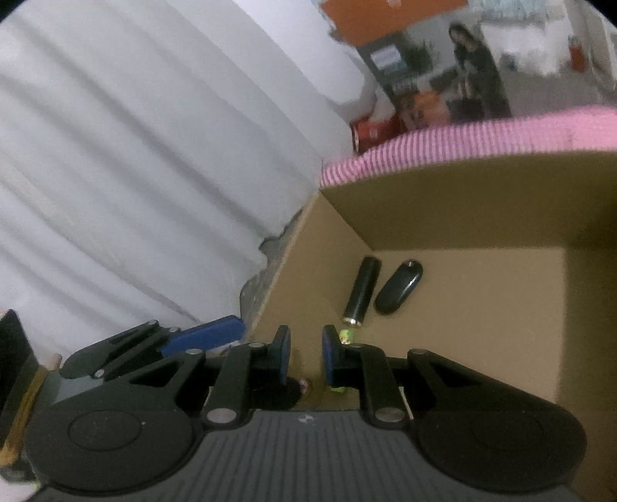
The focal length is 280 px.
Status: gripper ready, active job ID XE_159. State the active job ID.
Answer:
The active job ID is XE_159.
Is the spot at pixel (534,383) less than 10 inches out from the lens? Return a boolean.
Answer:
true
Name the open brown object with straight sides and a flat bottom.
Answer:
a cardboard box
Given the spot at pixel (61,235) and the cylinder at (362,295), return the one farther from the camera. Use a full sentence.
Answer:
Of the spot at pixel (61,235) and the cylinder at (362,295), the one with the larger depth is the spot at pixel (61,235).
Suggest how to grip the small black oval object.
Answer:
pinch it gently across its narrow sides
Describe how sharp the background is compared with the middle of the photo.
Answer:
The background looks soft and blurry, while the middle of the photo is somewhat sharper.
